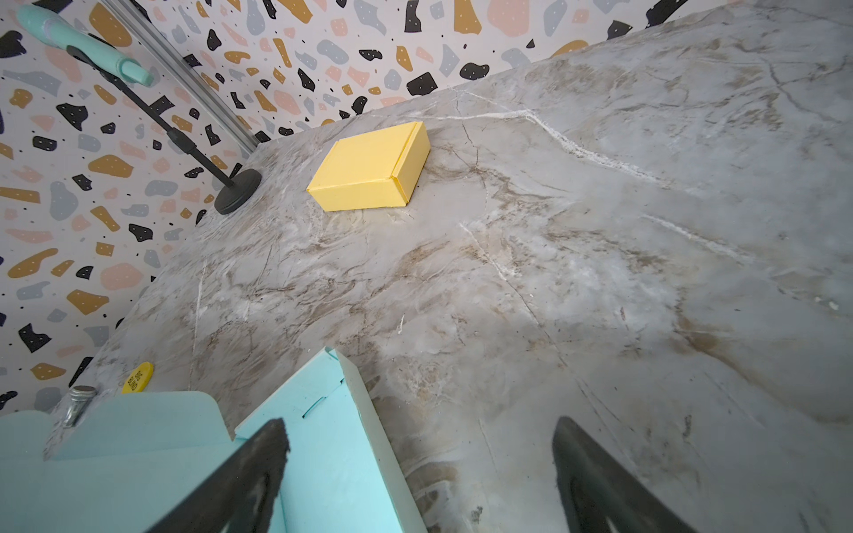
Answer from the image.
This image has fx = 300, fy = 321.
**remaining fingertip advance to the yellow box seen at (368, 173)?
[a] 321 mm
[b] 635 mm**
a

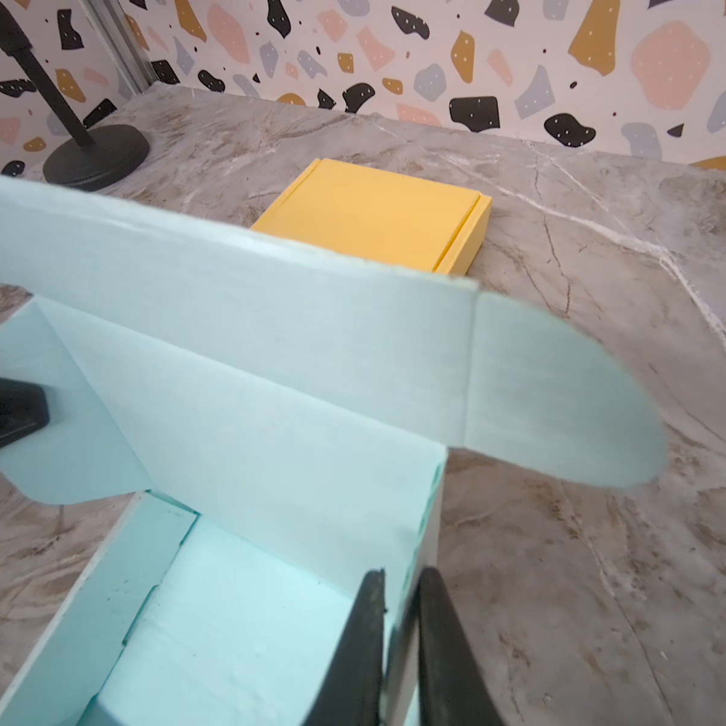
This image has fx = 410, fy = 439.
**remaining fingertip advance to the yellow box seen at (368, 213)?
[a] 119 mm
[b] 249 mm
[c] 57 mm**
b

